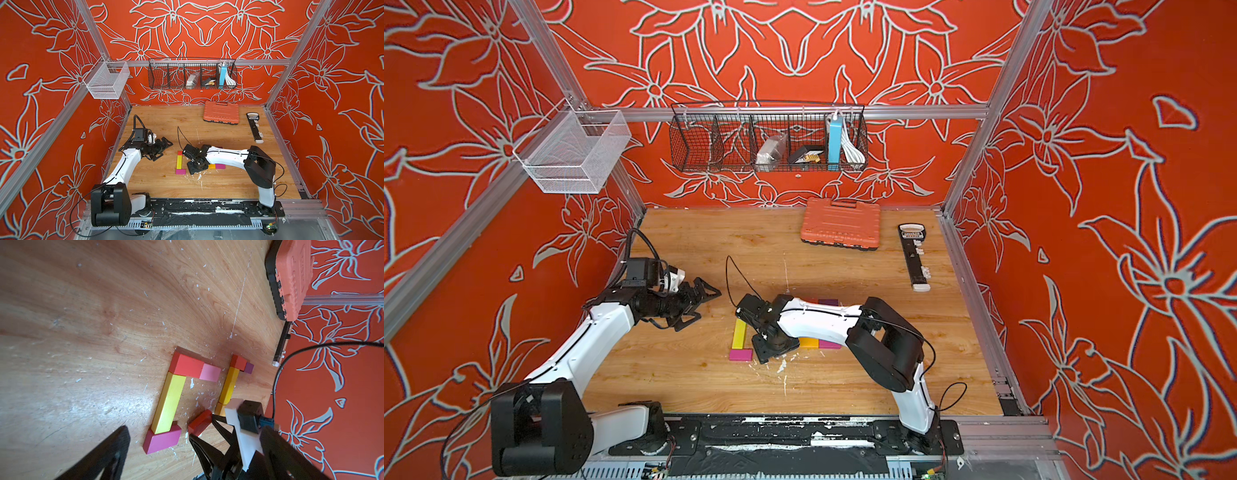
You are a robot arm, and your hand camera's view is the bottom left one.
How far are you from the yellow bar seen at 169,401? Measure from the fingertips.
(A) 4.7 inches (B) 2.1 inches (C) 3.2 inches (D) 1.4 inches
A

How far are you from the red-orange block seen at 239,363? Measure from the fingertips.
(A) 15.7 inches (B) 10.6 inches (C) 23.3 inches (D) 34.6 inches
B

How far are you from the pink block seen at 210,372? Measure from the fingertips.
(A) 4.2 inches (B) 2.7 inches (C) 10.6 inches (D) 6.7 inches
D

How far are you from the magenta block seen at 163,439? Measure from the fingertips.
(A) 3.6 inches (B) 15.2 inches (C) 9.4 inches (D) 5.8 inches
D

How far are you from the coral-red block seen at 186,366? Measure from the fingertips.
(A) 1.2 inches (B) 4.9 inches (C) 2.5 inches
B

